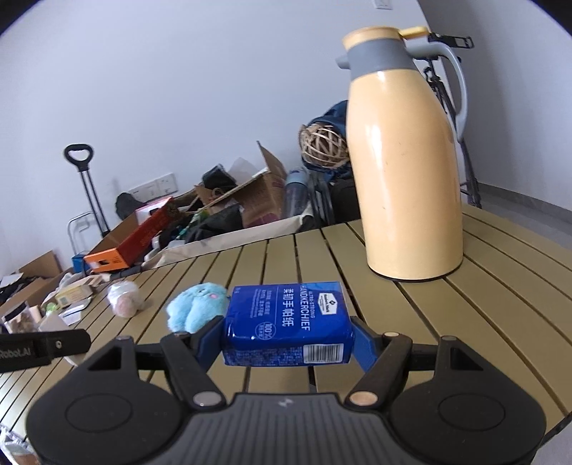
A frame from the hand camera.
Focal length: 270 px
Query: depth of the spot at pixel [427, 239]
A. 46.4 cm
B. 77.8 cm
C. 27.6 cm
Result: C
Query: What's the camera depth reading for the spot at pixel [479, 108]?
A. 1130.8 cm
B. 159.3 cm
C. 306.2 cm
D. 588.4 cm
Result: B
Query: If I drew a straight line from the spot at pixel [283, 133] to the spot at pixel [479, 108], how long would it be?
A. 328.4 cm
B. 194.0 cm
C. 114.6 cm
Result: B
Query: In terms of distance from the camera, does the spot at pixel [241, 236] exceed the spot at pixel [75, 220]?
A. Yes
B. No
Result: B
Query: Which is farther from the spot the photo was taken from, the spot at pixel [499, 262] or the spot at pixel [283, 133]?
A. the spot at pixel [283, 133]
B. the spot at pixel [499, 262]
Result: A
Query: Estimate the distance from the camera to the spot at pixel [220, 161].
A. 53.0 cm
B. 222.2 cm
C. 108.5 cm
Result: C
